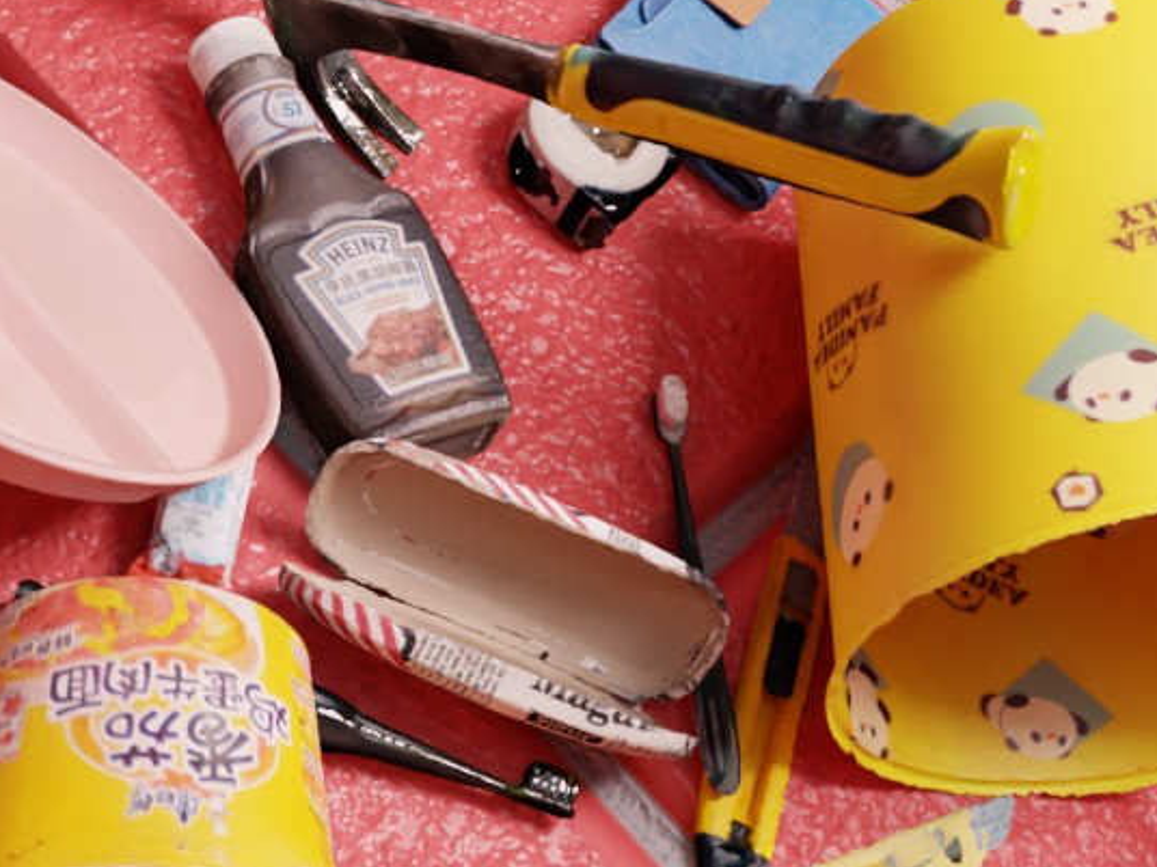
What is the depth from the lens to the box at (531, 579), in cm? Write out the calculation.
Edge pixels: (309, 491), (712, 670)
Physical size across the view ~ 15.8 cm
Apparent size = sqrt((712 - 309)**2 + (670 - 491)**2) = 441 px
Focal length ~ 1980 px
Distance = focal length * physical size / apparent size = 1980 * 15.8 / 441 = 70.9 cm
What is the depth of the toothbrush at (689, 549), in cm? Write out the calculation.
Edge pixels: (668, 374), (727, 795)
Physical size across the view ~ 16.5 cm
Apparent size = sqrt((727 - 668)**2 + (795 - 374)**2) = 425 px
Distance = focal length * physical size / apparent size = 1980 * 16.5 / 425 = 76.9 cm
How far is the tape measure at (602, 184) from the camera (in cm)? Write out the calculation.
Edge pixels: (518, 120), (672, 175)
Physical size across the view ~ 6.9 cm
Apparent size = sqrt((672 - 518)**2 + (175 - 120)**2) = 164 px
Distance = focal length * physical size / apparent size = 1980 * 6.9 / 164 = 83.3 cm
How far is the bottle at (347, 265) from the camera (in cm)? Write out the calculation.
Edge pixels: (260, 20), (400, 439)
Physical size across the view ~ 17.2 cm
Apparent size = sqrt((400 - 260)**2 + (439 - 20)**2) = 442 px
Distance = focal length * physical size / apparent size = 1980 * 17.2 / 442 = 77.0 cm
